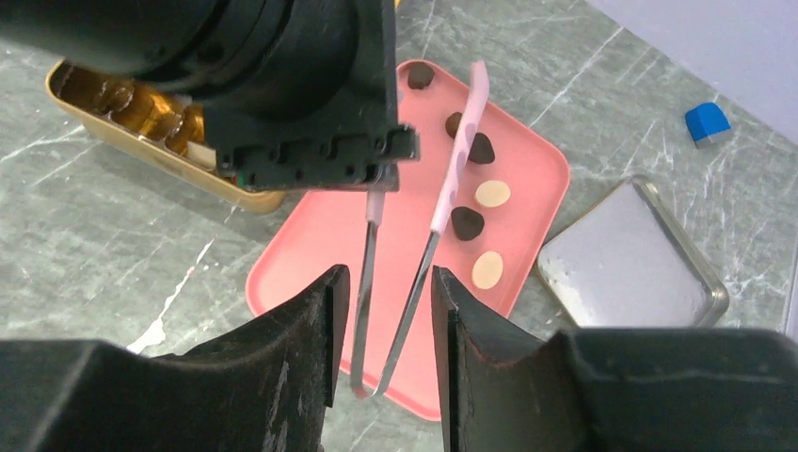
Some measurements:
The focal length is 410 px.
With respect to the gripper, is the pink plastic tray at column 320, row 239 located on the left or on the right?
left
How far must the jaws travel forward to reach the level of the pink plastic tray? Report lengths in meters.
0.147 m
